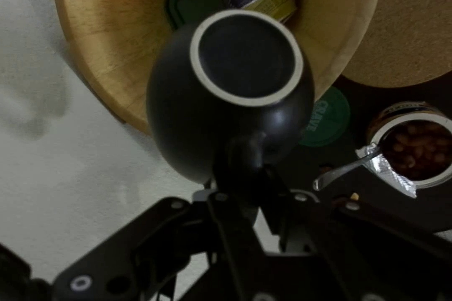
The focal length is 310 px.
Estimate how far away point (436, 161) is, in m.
0.33
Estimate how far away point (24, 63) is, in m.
0.34
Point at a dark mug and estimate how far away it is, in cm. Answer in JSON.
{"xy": [231, 88], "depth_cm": 13.5}
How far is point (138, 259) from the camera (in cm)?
9.1
